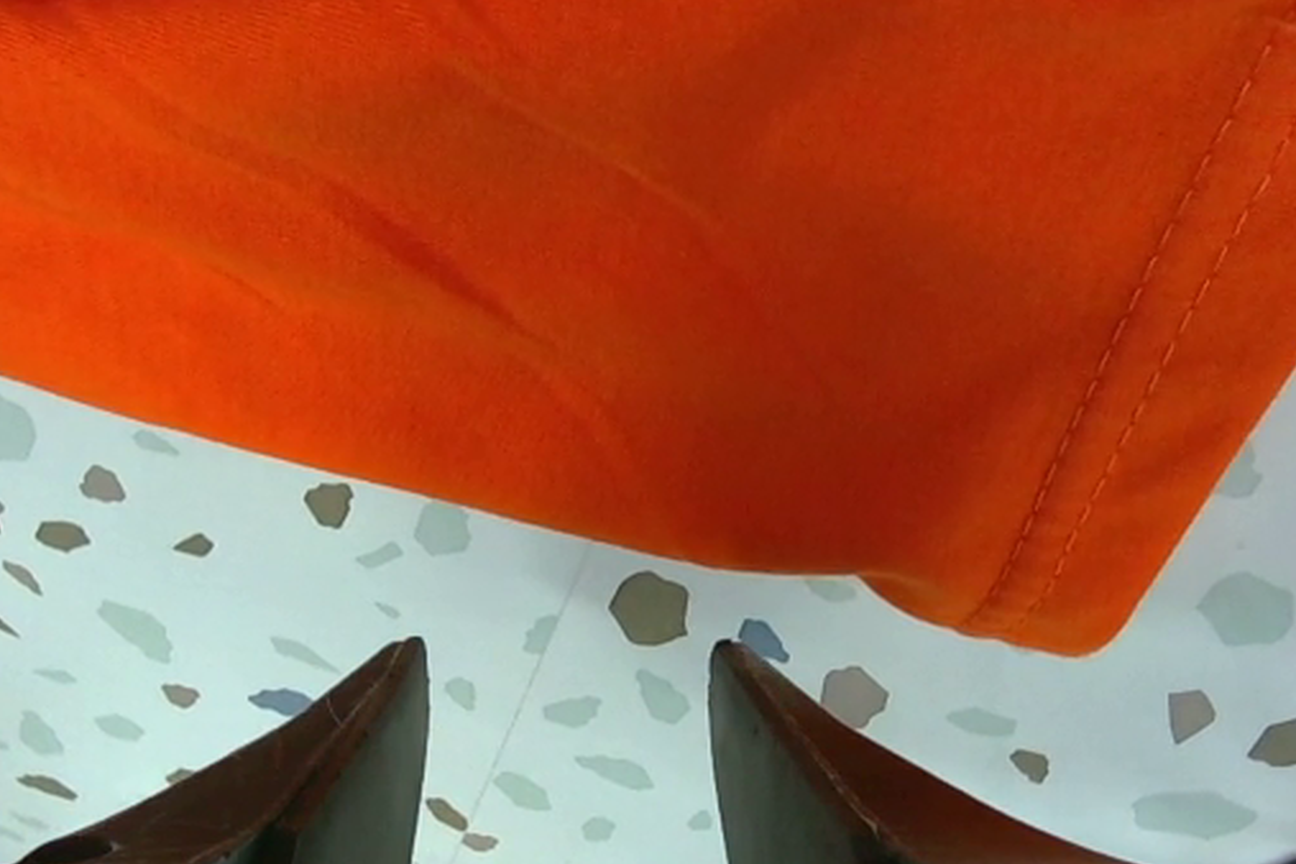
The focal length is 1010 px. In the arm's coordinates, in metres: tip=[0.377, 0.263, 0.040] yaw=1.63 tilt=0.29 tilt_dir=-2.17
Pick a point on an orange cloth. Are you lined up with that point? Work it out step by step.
Orange cloth: pixel (898, 249)
Spot straight below the gripper: (606, 538)
Gap right in the image ≈ 0.037 m
Gap up in the image ≈ 0.059 m
Image right, in the arm's axes = (cos(yaw), sin(yaw)) = (cos(1.63), sin(1.63)) = (-0.059, 0.998)
Image up, in the arm's axes = (-sin(yaw), cos(yaw)) = (-0.998, -0.059)
Move = gap right · image right + gap up · image up = 0.037 · (-0.059, 0.998) + 0.059 · (-0.998, -0.059) = (-0.061, 0.033) m
New position = tip + move = (0.377, 0.263) + (-0.061, 0.033) = (0.316, 0.296) m
Distance to move = √((-0.061)² + 0.033²) = 0.069 m
Lined up (within 0.02 m)? 0.069 ≥ 0.02, so no
